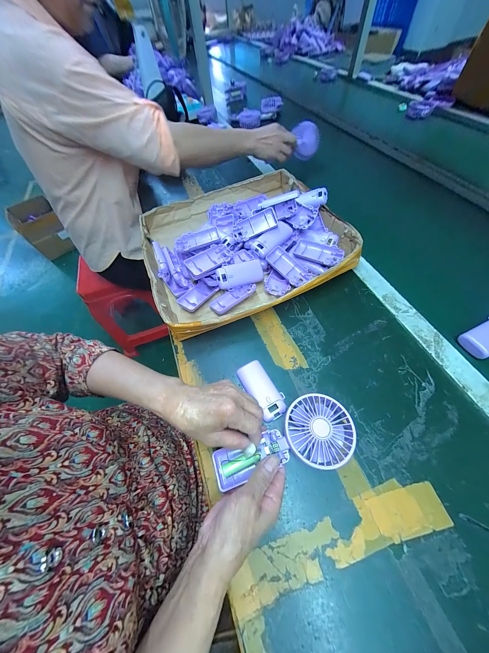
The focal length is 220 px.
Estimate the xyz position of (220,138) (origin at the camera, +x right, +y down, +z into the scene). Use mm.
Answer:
(-62, -481, 556)

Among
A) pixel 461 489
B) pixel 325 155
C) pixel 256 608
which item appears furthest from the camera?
pixel 325 155

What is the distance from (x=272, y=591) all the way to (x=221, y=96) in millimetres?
1955

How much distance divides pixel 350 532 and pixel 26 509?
1.053ft

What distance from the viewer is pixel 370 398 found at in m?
0.331

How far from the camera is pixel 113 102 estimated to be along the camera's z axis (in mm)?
450

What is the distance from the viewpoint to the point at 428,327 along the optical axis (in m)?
0.377

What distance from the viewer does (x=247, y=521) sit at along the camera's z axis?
0.212 metres

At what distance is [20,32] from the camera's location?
415 mm

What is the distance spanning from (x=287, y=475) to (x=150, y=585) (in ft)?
0.617

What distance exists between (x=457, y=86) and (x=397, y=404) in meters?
1.378

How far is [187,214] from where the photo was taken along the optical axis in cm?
57.4

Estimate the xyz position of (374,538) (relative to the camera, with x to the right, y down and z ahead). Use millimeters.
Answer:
(150, 246, 252)

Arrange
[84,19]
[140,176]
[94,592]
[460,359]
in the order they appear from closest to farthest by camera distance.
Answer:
[94,592], [460,359], [84,19], [140,176]

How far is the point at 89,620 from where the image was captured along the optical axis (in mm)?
161

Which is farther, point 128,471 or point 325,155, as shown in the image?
point 325,155

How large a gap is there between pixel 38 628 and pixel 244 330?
1.157 ft

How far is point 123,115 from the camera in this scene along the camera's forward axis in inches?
18.14

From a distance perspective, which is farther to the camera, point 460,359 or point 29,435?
point 460,359

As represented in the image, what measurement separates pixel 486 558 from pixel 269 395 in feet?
0.946

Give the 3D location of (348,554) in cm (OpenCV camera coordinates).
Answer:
(11.8, 25.8, 24.6)

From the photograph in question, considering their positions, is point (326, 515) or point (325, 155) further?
point (325, 155)

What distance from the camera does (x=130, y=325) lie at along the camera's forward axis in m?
1.512
